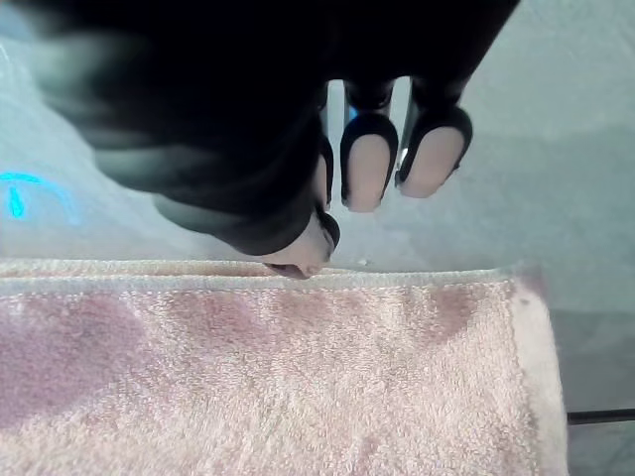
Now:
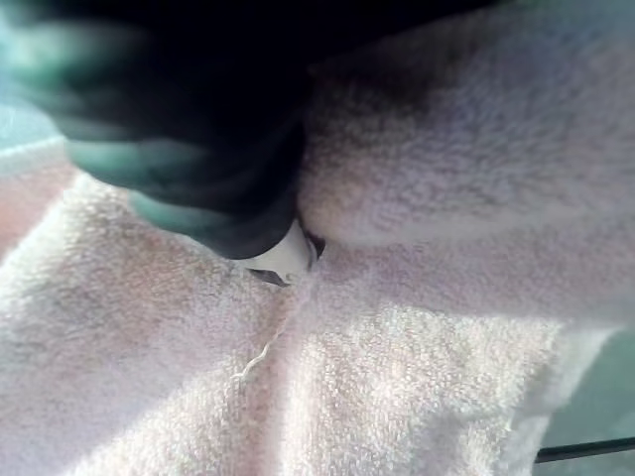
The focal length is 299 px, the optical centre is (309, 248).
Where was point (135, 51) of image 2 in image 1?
on the gripper
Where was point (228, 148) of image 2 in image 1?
on the gripper
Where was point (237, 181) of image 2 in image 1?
on the gripper
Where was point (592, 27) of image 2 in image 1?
out of view
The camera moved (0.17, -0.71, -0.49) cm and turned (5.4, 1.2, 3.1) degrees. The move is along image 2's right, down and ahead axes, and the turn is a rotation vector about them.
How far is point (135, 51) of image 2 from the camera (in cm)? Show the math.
Same point in image 1: it moves with the camera, so can't triangulate
Estimated depth ≈ 4.0 cm
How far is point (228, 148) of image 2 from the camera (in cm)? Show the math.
Same point in image 1: it moves with the camera, so can't triangulate
Estimated depth ≈ 5.7 cm
